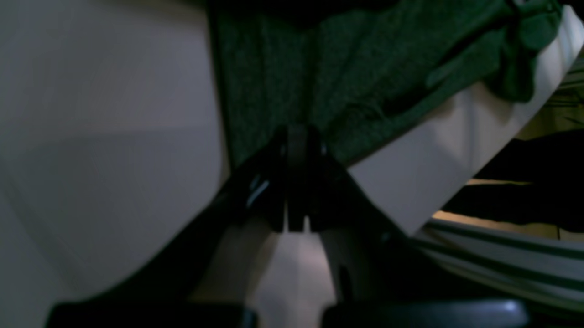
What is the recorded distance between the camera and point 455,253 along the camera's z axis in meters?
0.23

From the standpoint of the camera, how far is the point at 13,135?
0.273 feet

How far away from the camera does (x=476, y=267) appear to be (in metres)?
0.21

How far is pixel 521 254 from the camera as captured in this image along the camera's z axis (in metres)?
0.21

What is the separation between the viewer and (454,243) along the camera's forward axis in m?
0.24

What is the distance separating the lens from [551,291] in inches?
6.89

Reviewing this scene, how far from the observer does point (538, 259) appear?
19.7cm

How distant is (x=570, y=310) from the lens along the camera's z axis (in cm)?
16.1

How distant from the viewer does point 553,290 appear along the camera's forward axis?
174 mm
